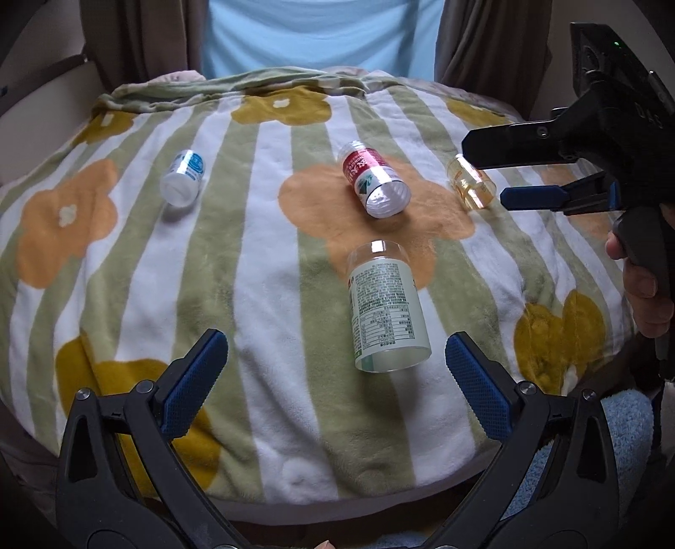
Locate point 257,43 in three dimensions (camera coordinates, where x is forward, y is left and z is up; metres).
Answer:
(0.798, 0.347, 0.939)

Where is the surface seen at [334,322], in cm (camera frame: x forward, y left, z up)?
(24.4, 0.2, -6.0)

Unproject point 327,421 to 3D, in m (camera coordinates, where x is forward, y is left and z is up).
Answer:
(0.184, 0.008, -0.132)

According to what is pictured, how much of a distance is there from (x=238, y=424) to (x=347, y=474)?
101 millimetres

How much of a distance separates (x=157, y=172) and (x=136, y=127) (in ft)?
0.902

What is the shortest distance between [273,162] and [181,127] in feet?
0.962

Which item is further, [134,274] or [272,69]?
[272,69]

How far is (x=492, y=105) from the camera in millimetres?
818

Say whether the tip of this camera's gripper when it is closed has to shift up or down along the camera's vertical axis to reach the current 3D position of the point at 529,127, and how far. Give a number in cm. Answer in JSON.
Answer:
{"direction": "up", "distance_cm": 8.9}

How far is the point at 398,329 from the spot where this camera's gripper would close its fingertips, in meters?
0.069

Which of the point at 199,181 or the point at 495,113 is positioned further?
the point at 495,113

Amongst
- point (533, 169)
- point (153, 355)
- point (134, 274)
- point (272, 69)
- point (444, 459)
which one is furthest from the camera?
point (272, 69)

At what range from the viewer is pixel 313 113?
1.743 ft

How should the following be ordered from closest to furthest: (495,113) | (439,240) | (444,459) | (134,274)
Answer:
(444,459)
(134,274)
(439,240)
(495,113)

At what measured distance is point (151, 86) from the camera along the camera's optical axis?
49.9cm

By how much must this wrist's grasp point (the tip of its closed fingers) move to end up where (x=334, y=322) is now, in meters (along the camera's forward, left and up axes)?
(0.114, 0.002, -0.025)

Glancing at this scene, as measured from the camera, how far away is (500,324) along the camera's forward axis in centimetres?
24.5

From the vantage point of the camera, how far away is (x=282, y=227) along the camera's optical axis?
315 mm

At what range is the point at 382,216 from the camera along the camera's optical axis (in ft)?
1.108

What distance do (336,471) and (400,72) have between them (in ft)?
4.656

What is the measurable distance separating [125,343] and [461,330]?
13.68 inches

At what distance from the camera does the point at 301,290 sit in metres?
0.261

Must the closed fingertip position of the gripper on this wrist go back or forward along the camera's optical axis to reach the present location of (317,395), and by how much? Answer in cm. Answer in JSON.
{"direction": "forward", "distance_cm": 6.7}

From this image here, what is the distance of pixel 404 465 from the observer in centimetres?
17.0

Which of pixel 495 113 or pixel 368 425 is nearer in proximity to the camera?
pixel 368 425

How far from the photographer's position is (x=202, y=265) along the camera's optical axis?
26.7 cm

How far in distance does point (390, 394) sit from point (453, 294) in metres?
0.130
